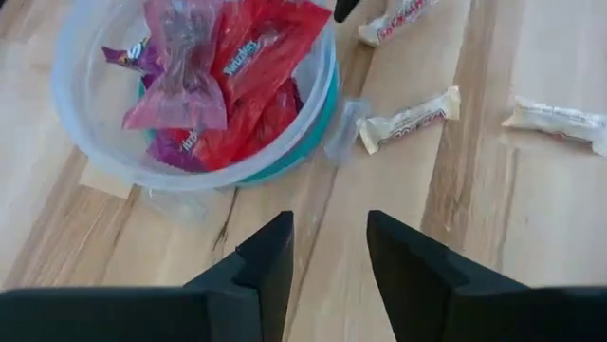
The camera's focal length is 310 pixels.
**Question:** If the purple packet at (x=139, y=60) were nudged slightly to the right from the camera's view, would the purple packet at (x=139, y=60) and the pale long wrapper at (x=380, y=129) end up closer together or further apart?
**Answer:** Closer together

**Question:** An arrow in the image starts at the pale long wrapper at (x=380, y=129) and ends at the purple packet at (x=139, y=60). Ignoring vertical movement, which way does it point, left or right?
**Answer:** Left

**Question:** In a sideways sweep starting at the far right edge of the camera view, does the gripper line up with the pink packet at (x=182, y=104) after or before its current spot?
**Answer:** After

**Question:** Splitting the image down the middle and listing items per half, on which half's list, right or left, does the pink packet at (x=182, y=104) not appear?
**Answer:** Right

